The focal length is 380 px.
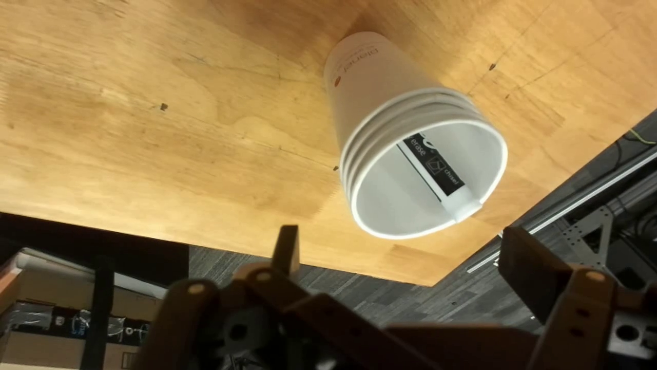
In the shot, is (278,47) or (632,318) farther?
(278,47)

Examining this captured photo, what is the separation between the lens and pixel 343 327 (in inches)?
3.39

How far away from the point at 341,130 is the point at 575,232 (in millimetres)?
2627

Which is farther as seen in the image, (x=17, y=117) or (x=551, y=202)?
(x=551, y=202)

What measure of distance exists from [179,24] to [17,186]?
0.193m

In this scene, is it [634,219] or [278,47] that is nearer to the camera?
[278,47]

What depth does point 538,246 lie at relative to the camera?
135 millimetres

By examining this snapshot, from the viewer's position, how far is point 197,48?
25.6 centimetres

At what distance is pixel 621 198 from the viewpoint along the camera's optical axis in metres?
2.242

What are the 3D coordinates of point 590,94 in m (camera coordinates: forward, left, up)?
(0.373, -0.257, 0.092)

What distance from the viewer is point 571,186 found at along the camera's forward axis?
2.160m

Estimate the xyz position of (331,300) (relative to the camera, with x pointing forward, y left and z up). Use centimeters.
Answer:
(9.5, 0.0, -2.9)

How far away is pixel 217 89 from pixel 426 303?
2605 millimetres

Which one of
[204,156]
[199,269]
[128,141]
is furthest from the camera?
[199,269]

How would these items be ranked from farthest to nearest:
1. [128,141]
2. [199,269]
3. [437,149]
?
[199,269]
[128,141]
[437,149]

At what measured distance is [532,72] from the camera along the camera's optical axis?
337mm

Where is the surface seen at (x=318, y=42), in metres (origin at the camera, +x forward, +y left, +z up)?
(0.273, 0.008, 0.105)

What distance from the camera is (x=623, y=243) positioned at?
231.5cm

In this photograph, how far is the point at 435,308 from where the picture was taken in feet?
8.880

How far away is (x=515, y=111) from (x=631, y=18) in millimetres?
112

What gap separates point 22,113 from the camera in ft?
0.851

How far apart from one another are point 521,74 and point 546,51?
2.5cm

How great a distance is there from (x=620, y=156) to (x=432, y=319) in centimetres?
161.5
